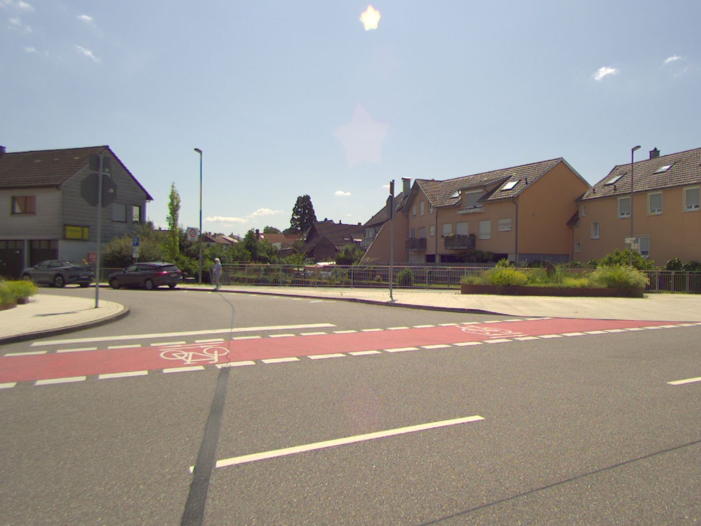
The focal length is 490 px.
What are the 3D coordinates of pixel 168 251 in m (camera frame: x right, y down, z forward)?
(-12.74, -0.77, 35.36)

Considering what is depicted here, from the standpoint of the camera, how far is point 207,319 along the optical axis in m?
11.6

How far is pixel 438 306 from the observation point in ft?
47.7

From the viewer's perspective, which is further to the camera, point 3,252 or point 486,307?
point 3,252

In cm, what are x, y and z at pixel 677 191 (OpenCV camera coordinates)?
(2146, -453, 3083)

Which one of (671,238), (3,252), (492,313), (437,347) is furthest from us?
(3,252)

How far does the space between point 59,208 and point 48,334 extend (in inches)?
1176

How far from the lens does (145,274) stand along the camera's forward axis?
92.8 ft

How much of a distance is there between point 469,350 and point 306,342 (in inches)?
107

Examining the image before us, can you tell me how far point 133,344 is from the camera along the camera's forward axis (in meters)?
8.35

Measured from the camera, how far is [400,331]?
32.1ft

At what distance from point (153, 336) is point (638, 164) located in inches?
1555

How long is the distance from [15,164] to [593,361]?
143 feet

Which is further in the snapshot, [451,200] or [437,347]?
[451,200]

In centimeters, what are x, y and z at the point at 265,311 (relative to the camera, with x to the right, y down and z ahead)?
(-228, 124, 1341)

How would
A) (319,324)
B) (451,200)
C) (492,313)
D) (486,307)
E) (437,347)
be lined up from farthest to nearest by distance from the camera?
(451,200) → (486,307) → (492,313) → (319,324) → (437,347)

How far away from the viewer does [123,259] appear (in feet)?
116

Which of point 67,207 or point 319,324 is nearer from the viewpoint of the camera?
point 319,324

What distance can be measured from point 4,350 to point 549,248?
39.0 m

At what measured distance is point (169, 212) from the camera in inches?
1395

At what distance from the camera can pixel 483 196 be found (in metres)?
41.5

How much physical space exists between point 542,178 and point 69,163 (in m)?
36.2

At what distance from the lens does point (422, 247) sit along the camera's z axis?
168 ft
